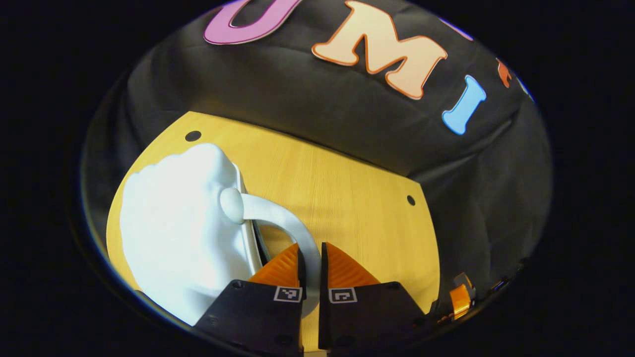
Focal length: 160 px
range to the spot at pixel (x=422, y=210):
541 mm.
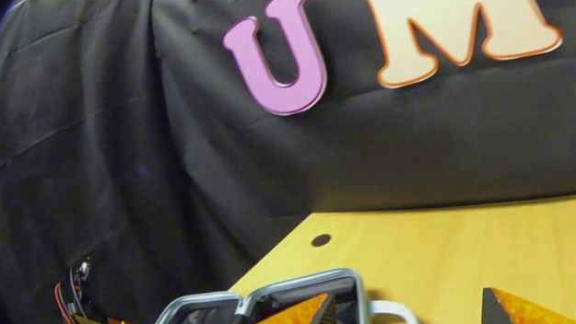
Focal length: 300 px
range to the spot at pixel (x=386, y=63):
558 mm.
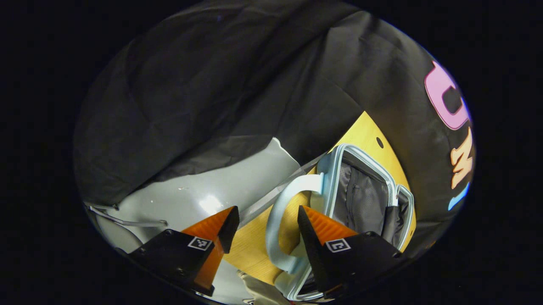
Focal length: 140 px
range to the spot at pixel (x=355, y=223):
170 mm.
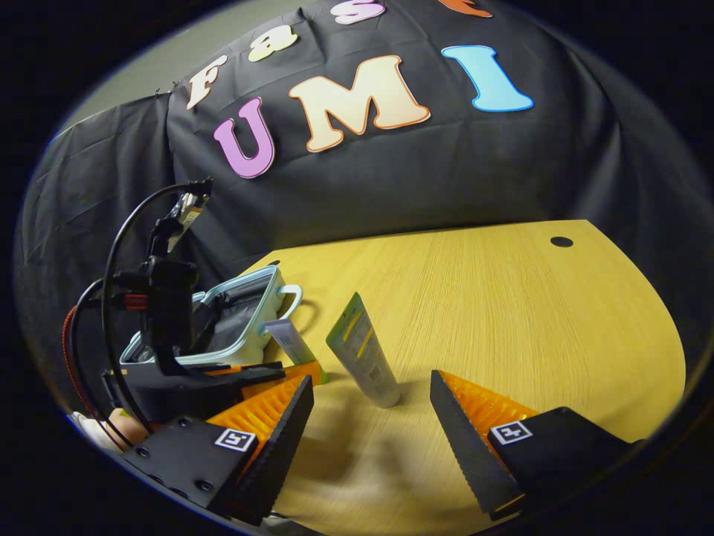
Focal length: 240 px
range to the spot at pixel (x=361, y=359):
200 mm.
